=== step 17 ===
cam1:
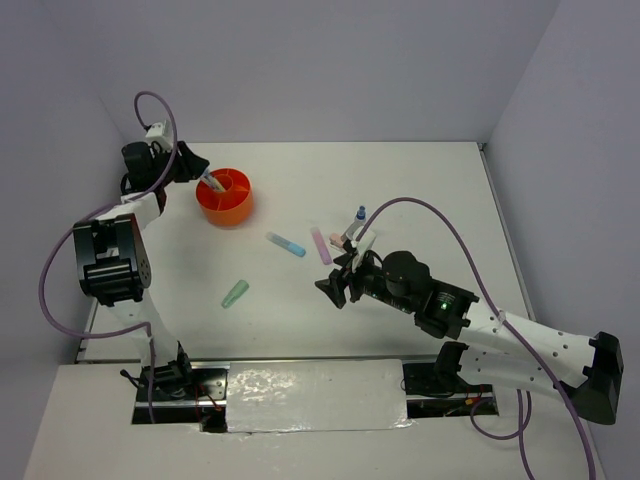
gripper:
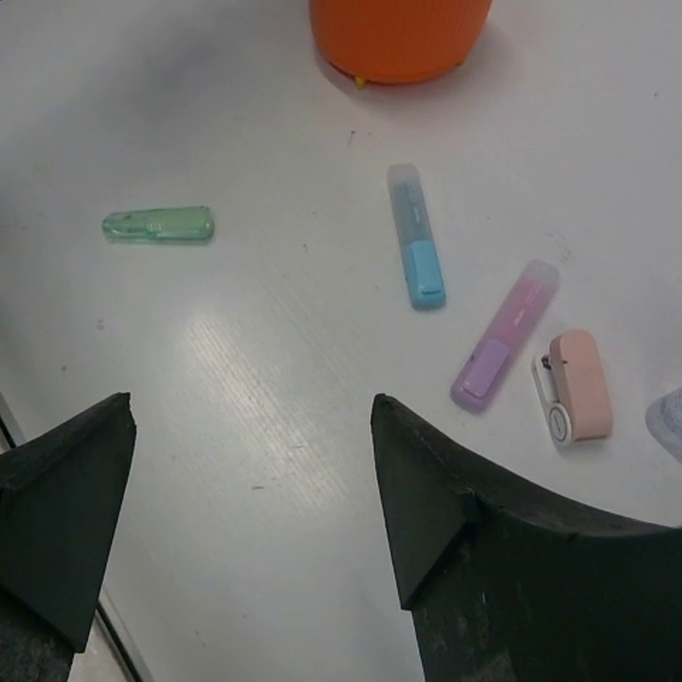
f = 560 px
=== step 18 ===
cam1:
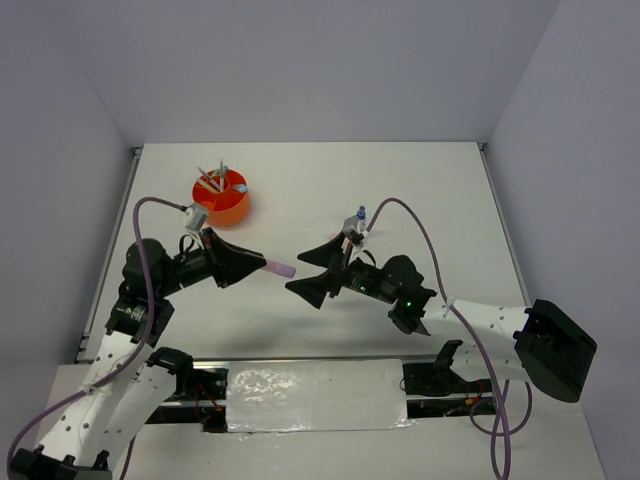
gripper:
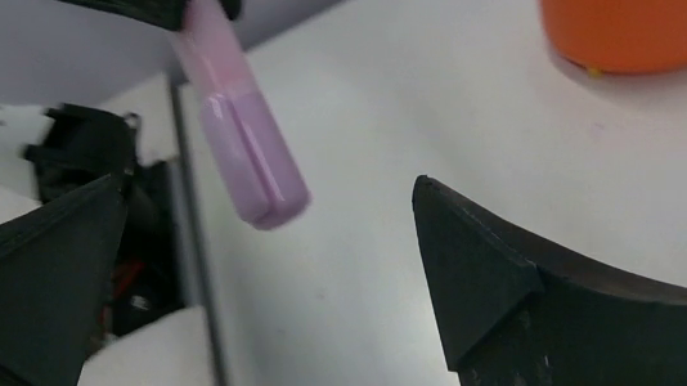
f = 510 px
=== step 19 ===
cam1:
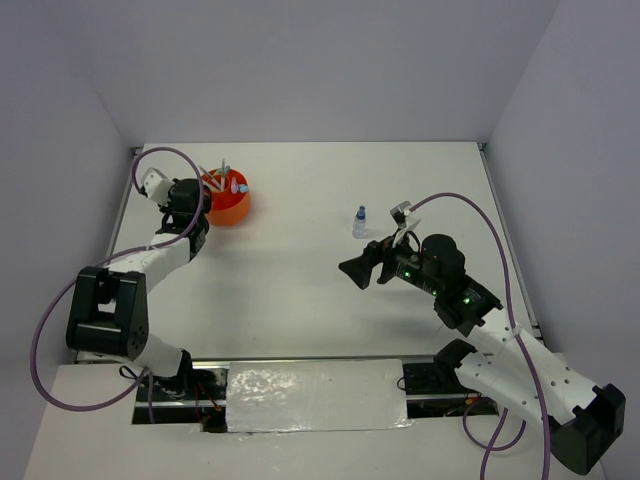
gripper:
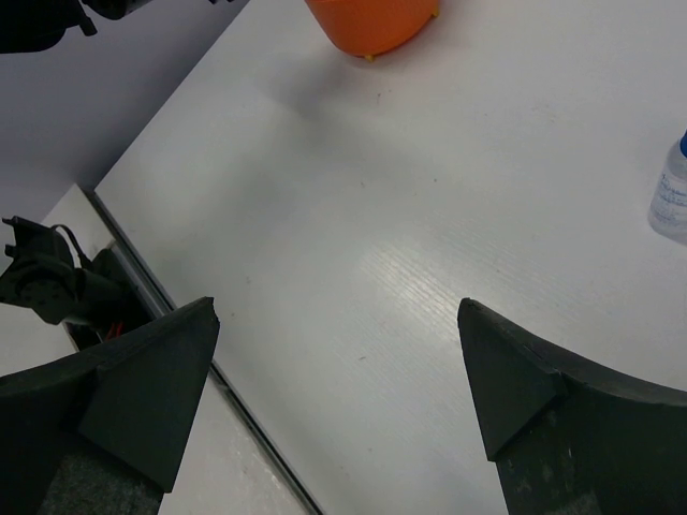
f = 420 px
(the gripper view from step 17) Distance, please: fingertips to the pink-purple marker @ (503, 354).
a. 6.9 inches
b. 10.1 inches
b. 10.1 inches
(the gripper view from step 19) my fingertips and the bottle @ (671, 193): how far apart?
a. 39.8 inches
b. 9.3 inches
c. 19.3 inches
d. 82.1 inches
b. 9.3 inches
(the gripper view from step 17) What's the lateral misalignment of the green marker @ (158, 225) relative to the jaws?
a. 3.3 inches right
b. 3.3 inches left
b. 3.3 inches left
